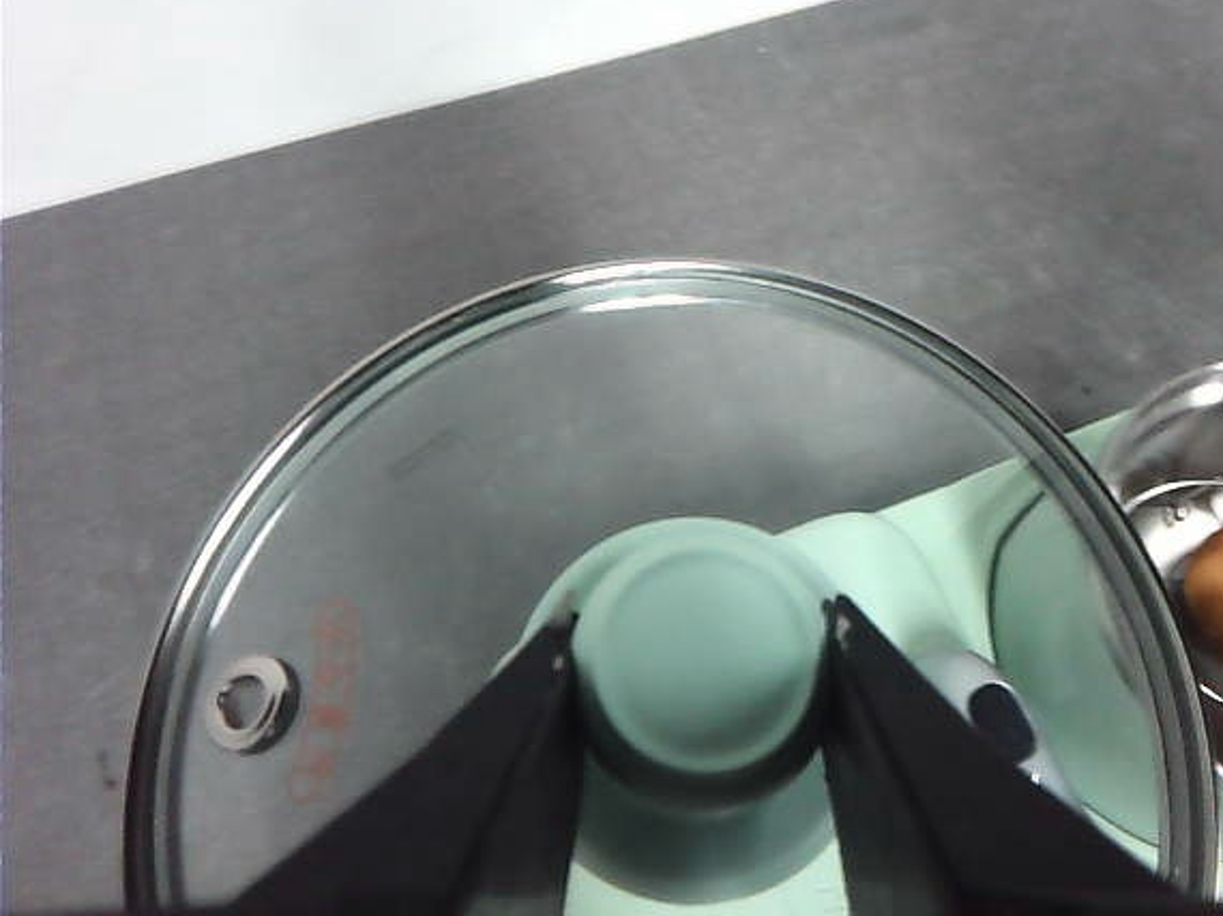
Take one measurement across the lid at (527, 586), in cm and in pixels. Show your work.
Real size: about 15.1 cm
Opposite edges: (183, 586), (1157, 586)
Size in the image = 1157 - 183 = 974 px
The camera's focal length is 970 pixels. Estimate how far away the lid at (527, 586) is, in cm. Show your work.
Distance = focal length * real size / size in the image = 970 * 15.1 / 974 = 15.0 cm
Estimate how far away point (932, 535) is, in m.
0.397
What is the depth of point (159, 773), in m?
0.139
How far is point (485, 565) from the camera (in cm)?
16.7
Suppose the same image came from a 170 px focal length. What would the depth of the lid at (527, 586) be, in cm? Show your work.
Distance = focal length * real size / size in the image = 170 * 15.1 / 974 = 2.6 cm
